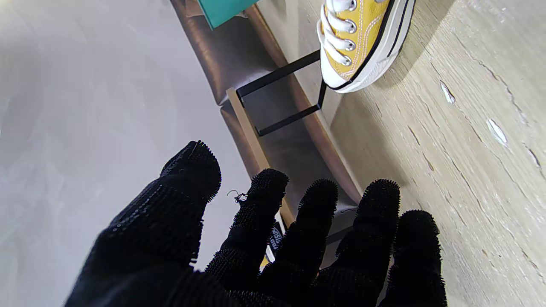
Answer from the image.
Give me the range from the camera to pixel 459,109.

0.171 metres

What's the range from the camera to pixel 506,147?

0.147 metres

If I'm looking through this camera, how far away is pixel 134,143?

0.613 metres

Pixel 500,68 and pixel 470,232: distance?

0.157 metres

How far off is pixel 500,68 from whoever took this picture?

0.130 metres

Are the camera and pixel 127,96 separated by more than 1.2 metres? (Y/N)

N

